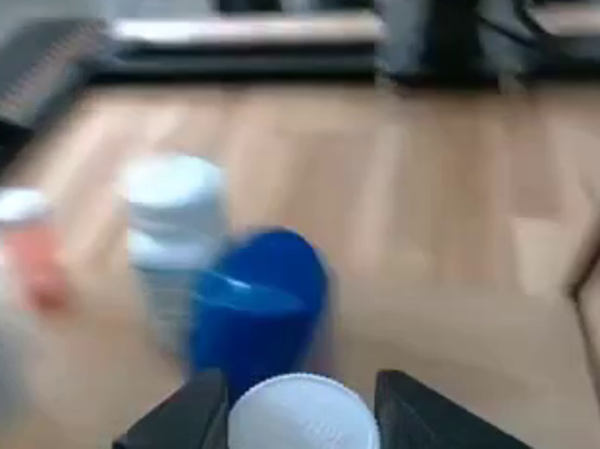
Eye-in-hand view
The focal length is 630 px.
open gripper how much for the small orange bottle seen at (16, 209)? 27 mm
how long the small orange bottle seen at (16, 209) is? 64 mm
Please tell me whether the white cap seen at (303, 432) or the small orange bottle seen at (16, 209) is farther from the camera. the small orange bottle
